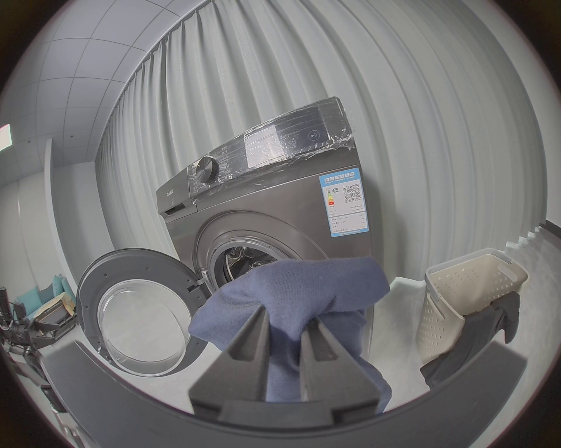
Is the point at 392,333 or is the navy cloth at 292,292 the farther one from the camera? Use a full sentence. -> Between the point at 392,333 and the navy cloth at 292,292, the object deeper in the scene is the point at 392,333.
As seen in the photo, which lies farther from the camera: the machine at 268,198 or the point at 142,231? Use a full sentence. -> Between the machine at 268,198 and the point at 142,231, the more distant from the lens is the point at 142,231.
Work out how much farther the point at 198,216 lies from the camera than the point at 351,189 does. Use a full sentence. -> The depth gap between the point at 351,189 and the farther point at 198,216 is 14.0 centimetres.
